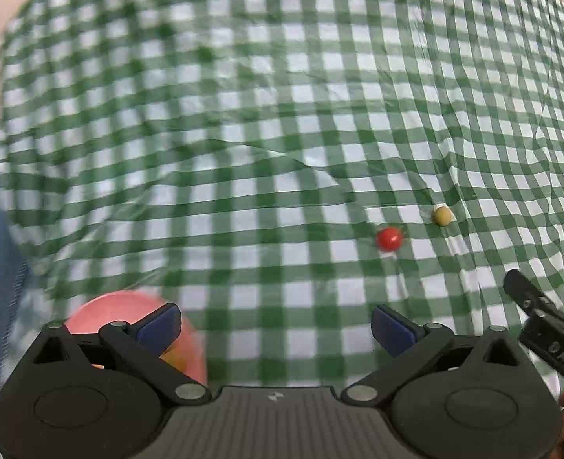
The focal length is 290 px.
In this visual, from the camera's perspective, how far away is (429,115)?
446mm

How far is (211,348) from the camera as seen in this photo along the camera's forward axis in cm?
28.7

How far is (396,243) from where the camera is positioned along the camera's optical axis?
13.50 inches

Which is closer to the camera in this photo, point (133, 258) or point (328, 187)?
point (133, 258)

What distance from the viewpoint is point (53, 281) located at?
0.312m

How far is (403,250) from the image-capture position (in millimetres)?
353

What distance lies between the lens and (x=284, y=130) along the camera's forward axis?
0.446 metres

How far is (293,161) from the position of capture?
421 mm

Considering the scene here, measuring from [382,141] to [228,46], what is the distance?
0.299 meters

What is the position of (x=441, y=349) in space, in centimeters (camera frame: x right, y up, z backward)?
(4.9, -3.7, -7.5)

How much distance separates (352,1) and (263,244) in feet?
1.491

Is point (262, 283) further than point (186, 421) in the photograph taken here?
Yes

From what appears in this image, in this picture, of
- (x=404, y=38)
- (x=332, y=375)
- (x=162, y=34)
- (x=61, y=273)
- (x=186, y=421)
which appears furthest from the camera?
(x=404, y=38)

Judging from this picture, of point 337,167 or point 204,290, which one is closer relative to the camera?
point 204,290

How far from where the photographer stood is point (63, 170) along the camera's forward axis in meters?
0.401

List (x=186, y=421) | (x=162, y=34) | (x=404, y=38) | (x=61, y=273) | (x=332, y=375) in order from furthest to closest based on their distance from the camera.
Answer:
(x=404, y=38) → (x=162, y=34) → (x=61, y=273) → (x=332, y=375) → (x=186, y=421)

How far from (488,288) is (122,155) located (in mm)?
599

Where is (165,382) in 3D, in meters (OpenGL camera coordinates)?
(-0.029, -0.037, -0.061)

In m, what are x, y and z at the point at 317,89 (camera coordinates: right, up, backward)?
(0.061, 0.234, -0.449)

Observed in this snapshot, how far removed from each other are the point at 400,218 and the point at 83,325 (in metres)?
0.435

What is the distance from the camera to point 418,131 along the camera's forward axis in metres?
0.439

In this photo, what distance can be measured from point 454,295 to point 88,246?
0.499 metres

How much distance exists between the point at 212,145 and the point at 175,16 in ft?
0.798
